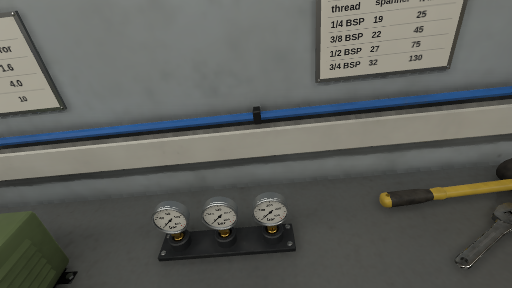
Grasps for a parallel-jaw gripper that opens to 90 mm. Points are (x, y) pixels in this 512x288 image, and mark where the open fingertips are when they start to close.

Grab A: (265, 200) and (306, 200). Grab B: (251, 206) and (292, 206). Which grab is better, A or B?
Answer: B

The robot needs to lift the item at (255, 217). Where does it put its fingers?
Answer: [[249, 210], [292, 211]]

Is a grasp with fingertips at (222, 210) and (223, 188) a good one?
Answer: No

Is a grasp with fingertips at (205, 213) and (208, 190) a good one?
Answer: No

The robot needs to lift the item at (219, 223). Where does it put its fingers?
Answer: [[199, 214], [241, 212]]

